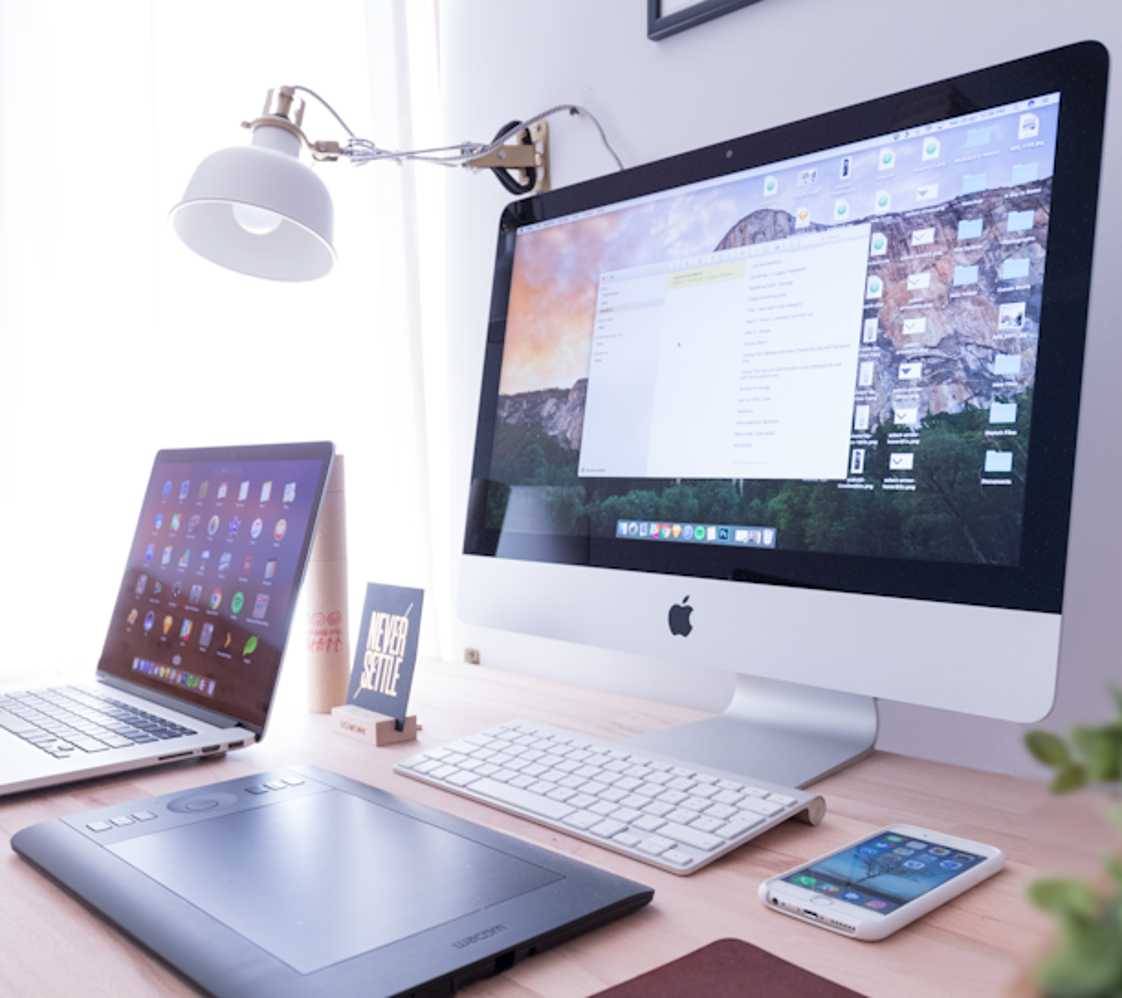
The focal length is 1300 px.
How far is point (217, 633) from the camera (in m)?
1.122
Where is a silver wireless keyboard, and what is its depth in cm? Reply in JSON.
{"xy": [611, 791], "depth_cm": 87.6}
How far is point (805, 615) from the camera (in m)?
0.933
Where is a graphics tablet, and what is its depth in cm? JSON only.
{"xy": [319, 888], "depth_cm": 74.3}
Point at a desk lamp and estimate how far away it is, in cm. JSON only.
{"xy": [296, 200], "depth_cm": 117.5}
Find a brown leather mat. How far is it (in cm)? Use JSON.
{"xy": [728, 976], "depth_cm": 66.7}
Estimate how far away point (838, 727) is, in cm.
101.9
